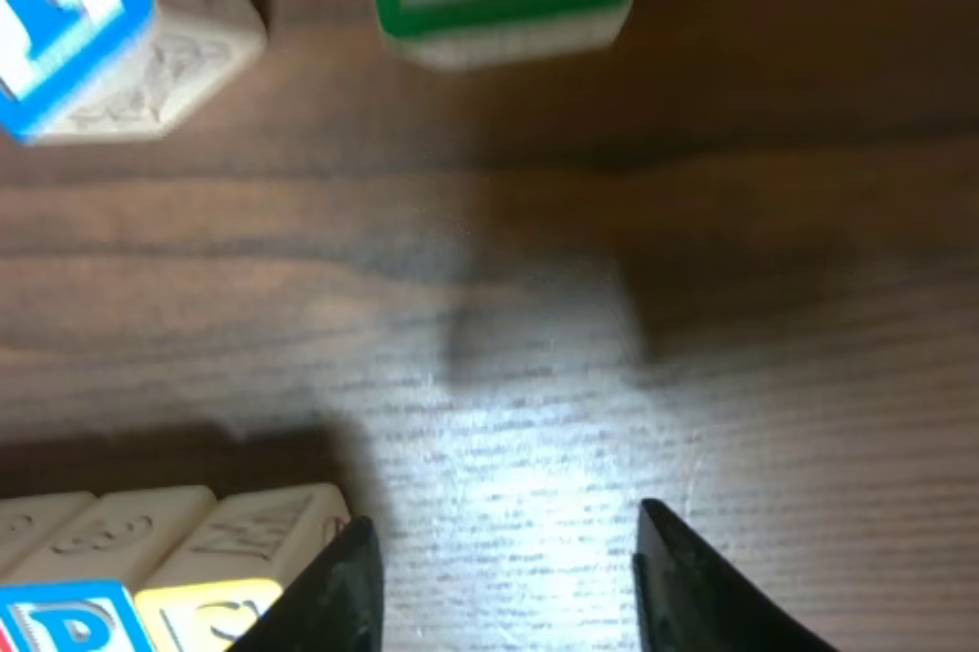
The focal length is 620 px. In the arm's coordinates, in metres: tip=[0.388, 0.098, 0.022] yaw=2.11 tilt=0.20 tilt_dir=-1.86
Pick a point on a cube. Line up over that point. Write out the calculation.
Cube: at (224, 577)
Going straight down, the gripper lands at: (511, 467)
Error right in the image ≈ -0.047 m
Error up in the image ≈ -0.010 m
Image right, in the arm's axes = (cos(yaw), sin(yaw)) = (cos(2.11), sin(2.11)) = (-0.513, 0.858)
Image up, in the arm's axes = (-sin(yaw), cos(yaw)) = (-0.858, -0.513)
Move = error right × image right + error up × image up = -0.047 × (-0.513, 0.858) + (-0.010) × (-0.858, -0.513) = (0.033, -0.035) m
Goal = tip + move = (0.388, 0.098) + (0.033, -0.035) = (0.421, 0.063) m
Distance to move = √(0.033² + (-0.035)²) = 0.048 m
Lined up before the move (within 0.02 m)? 0.048 ≥ 0.02, so no
